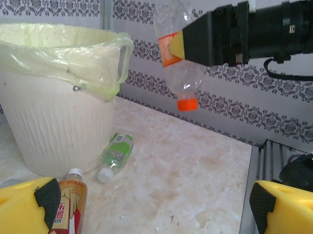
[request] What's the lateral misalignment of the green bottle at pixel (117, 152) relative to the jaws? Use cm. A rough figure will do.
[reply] left 9 centimeters
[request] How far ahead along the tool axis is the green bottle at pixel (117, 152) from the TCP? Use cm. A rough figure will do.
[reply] roughly 31 centimeters
